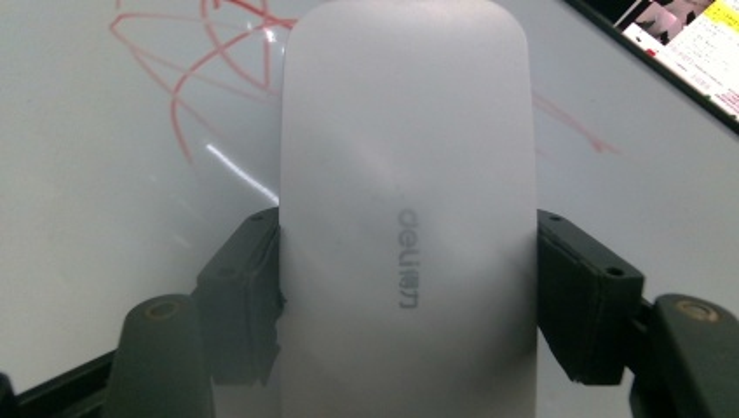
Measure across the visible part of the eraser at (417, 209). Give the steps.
True size ≈ 5.8 cm
Endpoints: (281, 209), (535, 209)
Apparent size = 535 − 281 = 254 px
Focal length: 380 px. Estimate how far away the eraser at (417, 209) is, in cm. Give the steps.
Distance = focal length × true size ÷ apparent size = 380 × 5.8 ÷ 254 = 8.7 cm
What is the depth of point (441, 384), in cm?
8.5
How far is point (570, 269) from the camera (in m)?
0.075
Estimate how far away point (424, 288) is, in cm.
8.5
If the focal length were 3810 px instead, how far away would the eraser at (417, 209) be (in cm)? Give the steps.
Distance = focal length × true size ÷ apparent size = 3810 × 5.8 ÷ 254 = 87.0 cm
